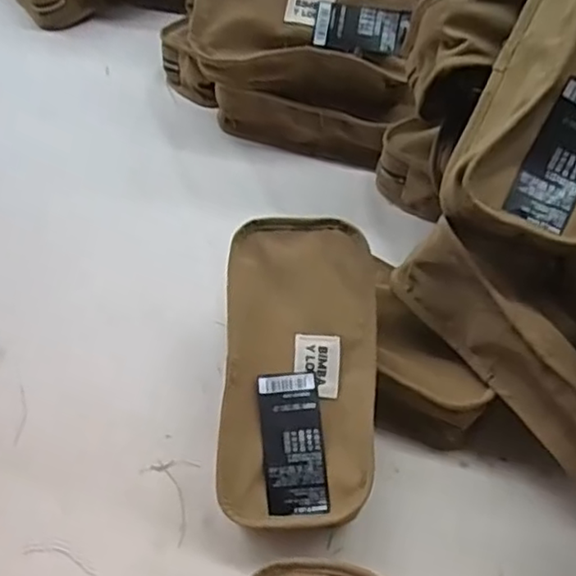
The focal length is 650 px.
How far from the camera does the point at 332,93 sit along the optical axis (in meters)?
0.581

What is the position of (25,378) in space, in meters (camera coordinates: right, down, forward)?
(-0.195, 0.067, 0.464)

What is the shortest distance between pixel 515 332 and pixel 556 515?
0.122 metres

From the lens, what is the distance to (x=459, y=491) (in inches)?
16.24

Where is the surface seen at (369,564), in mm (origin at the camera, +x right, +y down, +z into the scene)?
(50, 168, 381)

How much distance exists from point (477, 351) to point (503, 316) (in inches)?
1.38

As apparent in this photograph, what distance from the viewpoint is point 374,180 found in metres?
0.606

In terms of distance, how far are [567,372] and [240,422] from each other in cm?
18.6

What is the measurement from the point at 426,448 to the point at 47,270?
0.340 m

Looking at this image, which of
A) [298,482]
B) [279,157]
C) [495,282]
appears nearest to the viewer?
[298,482]

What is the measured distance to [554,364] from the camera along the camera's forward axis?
372 mm

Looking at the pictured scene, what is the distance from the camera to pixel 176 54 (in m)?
0.672

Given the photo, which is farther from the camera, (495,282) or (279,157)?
(279,157)

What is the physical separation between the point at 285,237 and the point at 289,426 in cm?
12.1

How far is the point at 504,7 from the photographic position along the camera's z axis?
43.4 cm

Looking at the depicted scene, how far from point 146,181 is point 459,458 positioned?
0.374 meters

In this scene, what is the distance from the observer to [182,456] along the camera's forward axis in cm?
42.8

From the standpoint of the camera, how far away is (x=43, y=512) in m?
0.400

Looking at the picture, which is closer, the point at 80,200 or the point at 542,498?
the point at 542,498

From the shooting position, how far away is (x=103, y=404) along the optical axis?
454 mm

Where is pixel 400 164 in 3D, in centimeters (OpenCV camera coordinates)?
(9.2, -10.0, 55.8)

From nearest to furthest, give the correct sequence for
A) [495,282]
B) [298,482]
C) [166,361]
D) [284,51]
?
[298,482] < [495,282] < [166,361] < [284,51]
